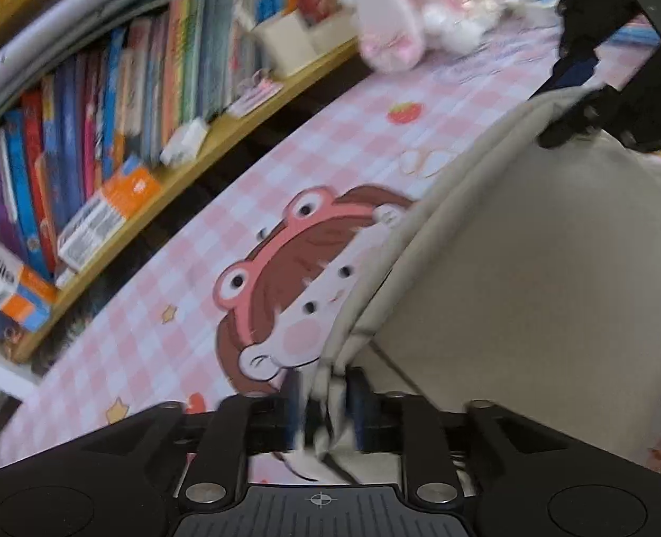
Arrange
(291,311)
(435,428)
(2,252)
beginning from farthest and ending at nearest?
(2,252), (291,311), (435,428)

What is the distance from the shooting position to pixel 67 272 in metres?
0.394

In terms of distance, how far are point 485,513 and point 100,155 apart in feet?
1.609

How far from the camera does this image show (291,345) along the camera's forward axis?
0.876 feet

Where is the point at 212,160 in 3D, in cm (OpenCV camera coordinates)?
(-13.4, -12.4, 42.4)

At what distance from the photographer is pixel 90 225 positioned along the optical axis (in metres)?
0.386

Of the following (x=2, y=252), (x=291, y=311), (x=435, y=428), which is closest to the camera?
(x=435, y=428)

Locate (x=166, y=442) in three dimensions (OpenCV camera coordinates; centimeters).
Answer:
(-3.4, 3.6, 7.2)

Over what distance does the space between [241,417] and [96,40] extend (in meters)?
0.448

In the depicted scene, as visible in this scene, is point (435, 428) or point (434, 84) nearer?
point (435, 428)

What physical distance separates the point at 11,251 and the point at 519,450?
0.542 m

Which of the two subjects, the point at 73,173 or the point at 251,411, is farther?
the point at 73,173

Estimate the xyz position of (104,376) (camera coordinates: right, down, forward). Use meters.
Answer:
(-0.227, 0.107, 0.338)

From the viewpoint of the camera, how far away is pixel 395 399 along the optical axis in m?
0.102

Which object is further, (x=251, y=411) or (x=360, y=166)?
(x=360, y=166)

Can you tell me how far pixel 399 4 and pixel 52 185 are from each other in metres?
0.449

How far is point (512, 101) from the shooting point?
316 mm

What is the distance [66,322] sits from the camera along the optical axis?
0.458m

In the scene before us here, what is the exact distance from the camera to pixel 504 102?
320 mm

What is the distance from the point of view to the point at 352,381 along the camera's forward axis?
0.401 feet

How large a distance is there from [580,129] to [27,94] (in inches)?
20.21

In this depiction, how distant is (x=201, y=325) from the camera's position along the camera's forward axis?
12.48 inches

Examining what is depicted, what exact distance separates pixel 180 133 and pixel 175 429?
426 millimetres
